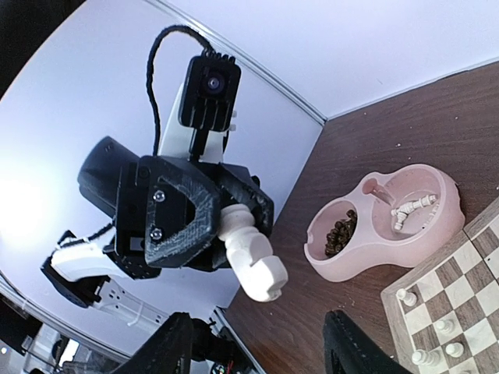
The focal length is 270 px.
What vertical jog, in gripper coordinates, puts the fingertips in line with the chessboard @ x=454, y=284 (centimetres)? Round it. down 11 cm
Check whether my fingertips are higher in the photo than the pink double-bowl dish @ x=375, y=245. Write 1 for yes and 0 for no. 0
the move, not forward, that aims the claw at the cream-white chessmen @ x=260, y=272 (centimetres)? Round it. right 0 cm, then up 3 cm
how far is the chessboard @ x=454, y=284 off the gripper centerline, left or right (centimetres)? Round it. right 23 cm
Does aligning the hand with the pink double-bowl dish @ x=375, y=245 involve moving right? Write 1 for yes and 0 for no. 1
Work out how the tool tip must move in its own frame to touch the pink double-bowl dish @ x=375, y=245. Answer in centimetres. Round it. right 18 cm, then down 13 cm, then forward 23 cm
